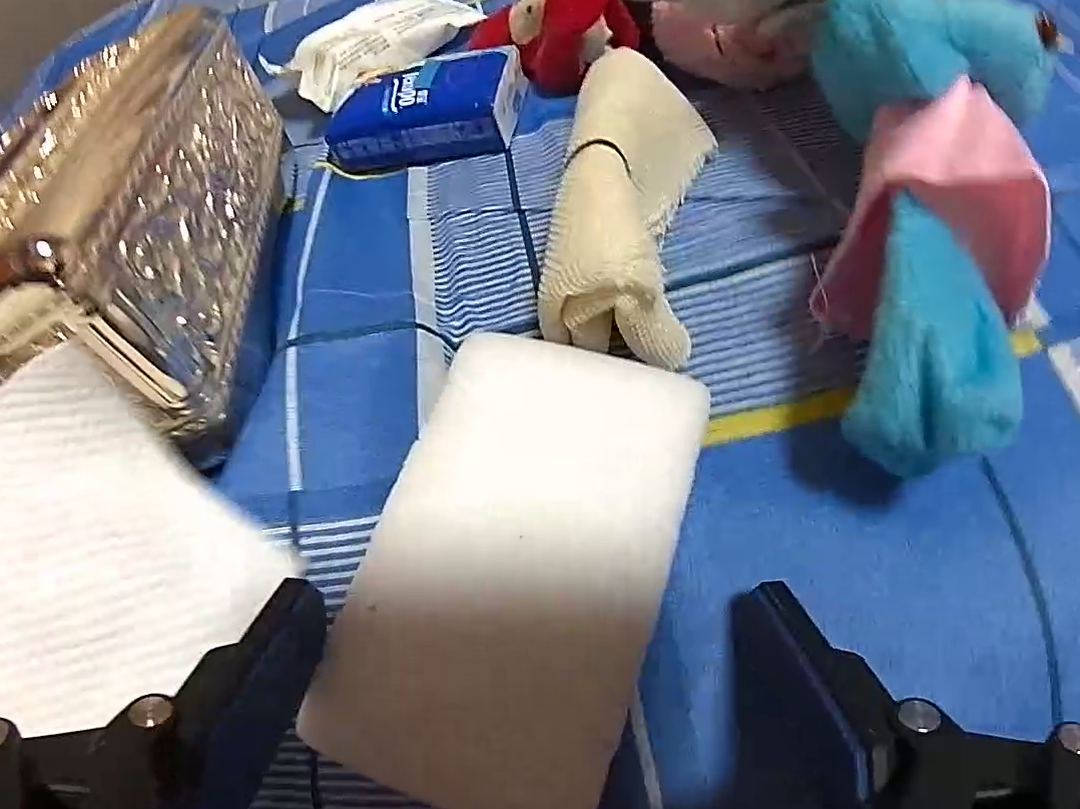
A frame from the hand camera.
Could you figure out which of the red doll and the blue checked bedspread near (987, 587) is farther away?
red doll
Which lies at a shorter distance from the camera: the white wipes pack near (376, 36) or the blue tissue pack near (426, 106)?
blue tissue pack
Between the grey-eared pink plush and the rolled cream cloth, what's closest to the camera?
rolled cream cloth
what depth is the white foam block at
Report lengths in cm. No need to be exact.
10
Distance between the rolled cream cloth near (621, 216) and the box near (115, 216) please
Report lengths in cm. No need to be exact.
12
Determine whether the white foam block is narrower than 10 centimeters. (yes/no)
yes
